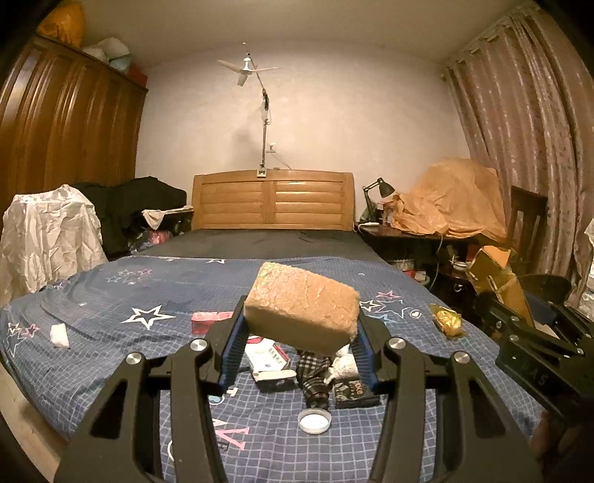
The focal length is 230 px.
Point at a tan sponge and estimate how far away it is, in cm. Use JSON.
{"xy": [302, 309], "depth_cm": 9.4}
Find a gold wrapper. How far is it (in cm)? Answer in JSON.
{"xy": [448, 321], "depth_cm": 39.3}
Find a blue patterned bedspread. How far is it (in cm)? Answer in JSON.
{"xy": [120, 307], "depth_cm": 48.2}
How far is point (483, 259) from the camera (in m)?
0.138
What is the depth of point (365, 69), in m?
1.747
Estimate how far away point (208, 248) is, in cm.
132.7
